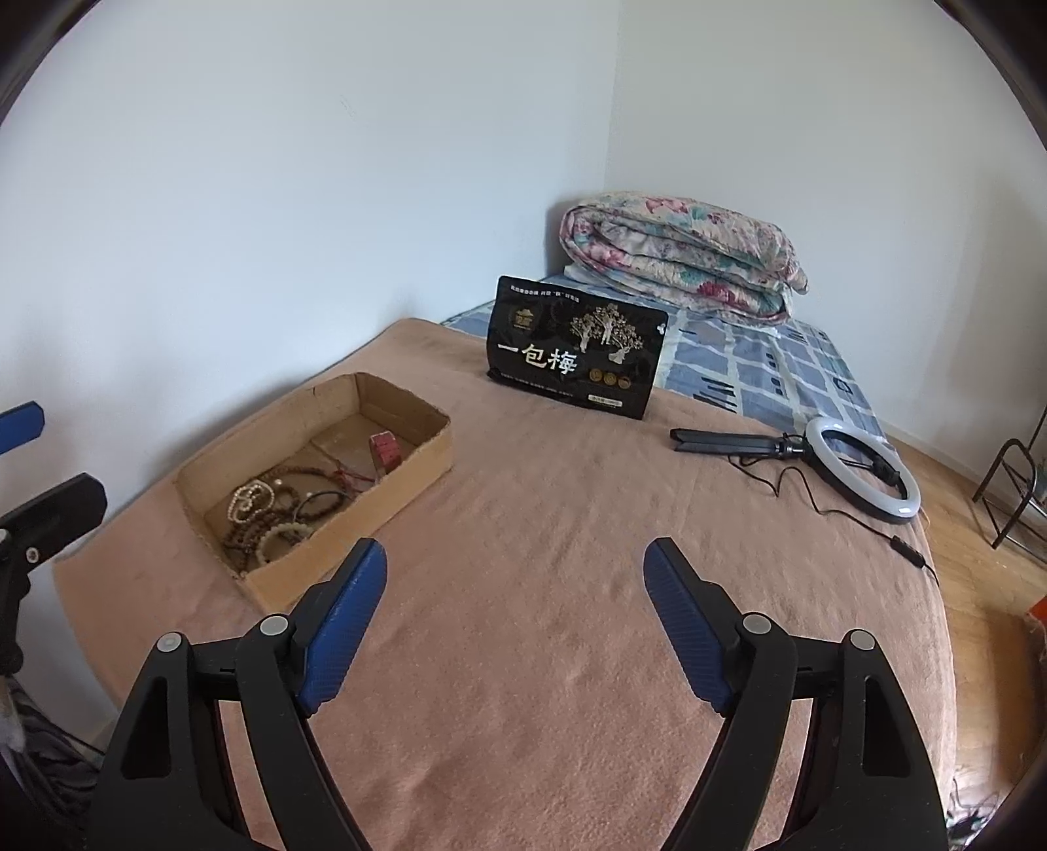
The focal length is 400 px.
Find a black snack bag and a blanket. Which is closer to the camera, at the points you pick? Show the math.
Black snack bag: pixel (565, 344), depth ~ 52.7 cm
Blanket: pixel (685, 252), depth ~ 98.3 cm
Comparison: 52.7 < 98.3
Closer: black snack bag
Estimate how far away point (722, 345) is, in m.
0.861
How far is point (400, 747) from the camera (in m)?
0.198
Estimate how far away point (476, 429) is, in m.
0.489
